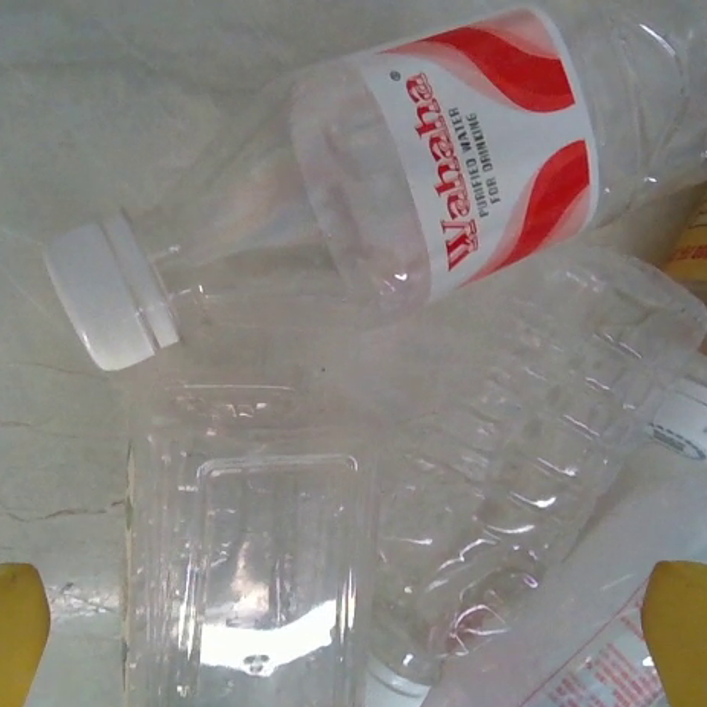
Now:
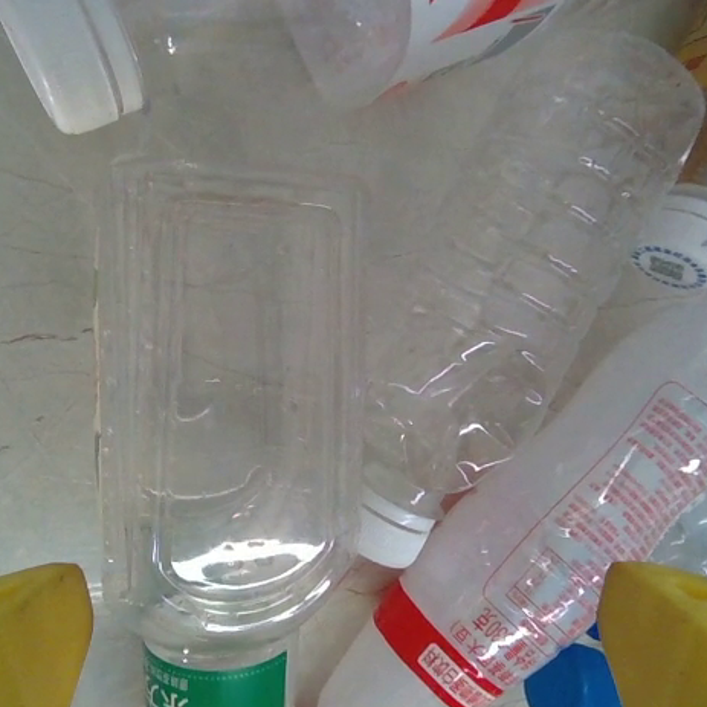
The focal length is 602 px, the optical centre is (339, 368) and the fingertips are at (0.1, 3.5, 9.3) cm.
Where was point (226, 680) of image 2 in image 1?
out of view
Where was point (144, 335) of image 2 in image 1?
[173, 583]
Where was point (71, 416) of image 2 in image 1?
[98, 579]
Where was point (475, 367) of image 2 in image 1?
[475, 557]
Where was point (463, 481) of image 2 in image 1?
[461, 649]
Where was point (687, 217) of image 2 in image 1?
[691, 403]
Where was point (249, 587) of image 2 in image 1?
out of view
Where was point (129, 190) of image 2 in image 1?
[162, 457]
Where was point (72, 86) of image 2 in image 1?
[110, 338]
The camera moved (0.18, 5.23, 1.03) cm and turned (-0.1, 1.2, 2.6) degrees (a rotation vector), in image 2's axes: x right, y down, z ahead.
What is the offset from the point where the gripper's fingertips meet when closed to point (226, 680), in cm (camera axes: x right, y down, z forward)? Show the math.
In image 1: out of view, so can't triangulate
Estimated depth ≈ 13.7 cm
Right of the camera = (x - centre x) · depth / focal length = (226 - 339) · 13.7 / 602 = -2.6 cm
Down from the camera = (y - centre y) · depth / focal length = (680 - 368) · 13.7 / 602 = 7.1 cm
Offset = (right, down, depth) - fingertips = (-2.6, 7.1, 13.7) - (0.1, 3.5, 9.3) = (-2.7, 3.6, 4.4) cm
Between the fingers? no
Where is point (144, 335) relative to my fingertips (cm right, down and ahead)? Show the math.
In image 1: (173, 583)
Lens distortion: small
With the camera's turn undone = (173, 583) rotated by (0.1, -1.2, -2.6) degrees = (169, 591)
Shift in y = 591 - 335 = 256 px
Pixels from centre = 591 - 368 = 223 px
Depth = (focal length · move down - pixels from centre · move ahead) / shift = (602 · 5.23 - 223 · 1.03) / 256 = (3148.46 - 229.69) / 256 = 2918.77 / 256 = 11.4 cm
Right of the camera = (x - centre x) · depth / focal length = (144 - 339) · 11.4 / 602 = -3.7 cm
Down from the camera = (y - centre y) · depth / focal length = (335 - 368) · 11.4 / 602 = -0.6 cm
Offset = (right, down, depth) - fingertips = (-3.7, -0.6, 11.4) - (0.1, 3.5, 9.3) = (-3.8, -4.1, 2.1) cm
Between the fingers? no
